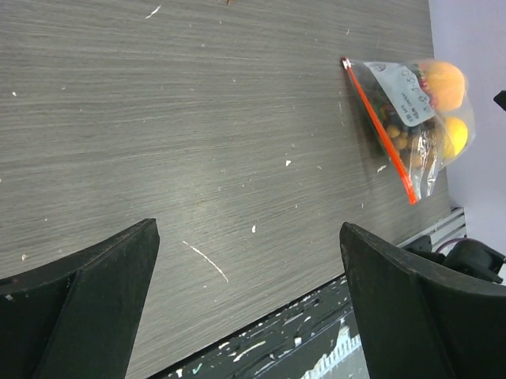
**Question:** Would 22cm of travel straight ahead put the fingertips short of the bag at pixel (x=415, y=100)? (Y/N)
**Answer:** Y

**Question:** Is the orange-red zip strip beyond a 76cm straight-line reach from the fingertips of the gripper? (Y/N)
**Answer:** N

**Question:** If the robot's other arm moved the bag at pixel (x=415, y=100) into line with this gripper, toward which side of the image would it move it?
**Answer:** Left

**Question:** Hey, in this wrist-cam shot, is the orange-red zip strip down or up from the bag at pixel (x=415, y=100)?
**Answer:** Down

